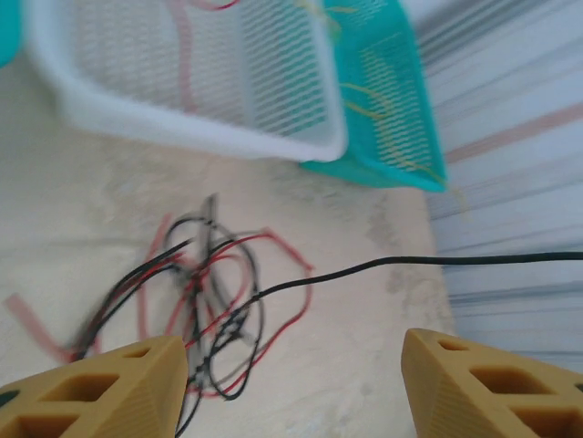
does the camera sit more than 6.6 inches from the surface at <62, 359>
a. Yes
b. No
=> a
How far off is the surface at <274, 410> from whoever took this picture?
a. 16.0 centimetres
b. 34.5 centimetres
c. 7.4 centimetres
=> b
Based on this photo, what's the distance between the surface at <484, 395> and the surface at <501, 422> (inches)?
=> 0.3 inches.
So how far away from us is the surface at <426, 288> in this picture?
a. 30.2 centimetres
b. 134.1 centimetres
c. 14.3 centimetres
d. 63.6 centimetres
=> d
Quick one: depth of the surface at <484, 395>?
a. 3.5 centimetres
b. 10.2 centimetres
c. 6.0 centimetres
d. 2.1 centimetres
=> c
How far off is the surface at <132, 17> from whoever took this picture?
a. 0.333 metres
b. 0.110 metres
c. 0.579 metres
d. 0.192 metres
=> a
